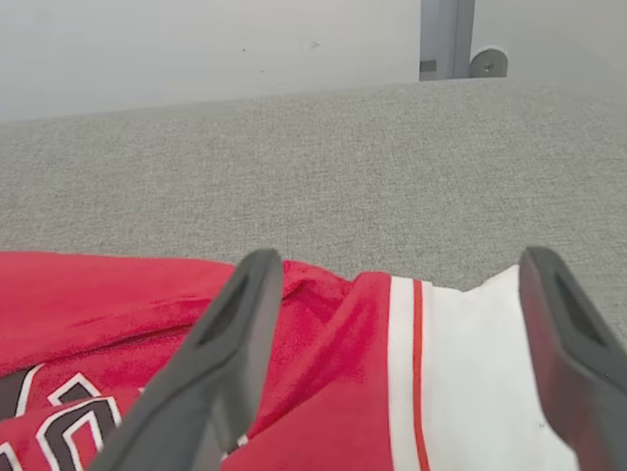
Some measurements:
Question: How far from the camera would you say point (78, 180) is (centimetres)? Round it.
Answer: It's 33 cm away.

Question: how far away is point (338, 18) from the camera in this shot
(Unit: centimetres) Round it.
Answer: Somewhere near 50 cm.

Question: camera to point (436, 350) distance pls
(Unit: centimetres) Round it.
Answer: Looks like 23 cm.

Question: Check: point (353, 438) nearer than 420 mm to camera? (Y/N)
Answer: Y

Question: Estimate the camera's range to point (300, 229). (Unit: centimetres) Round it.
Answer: 29 cm, roughly.

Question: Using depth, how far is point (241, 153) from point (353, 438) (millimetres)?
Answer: roughly 181 mm

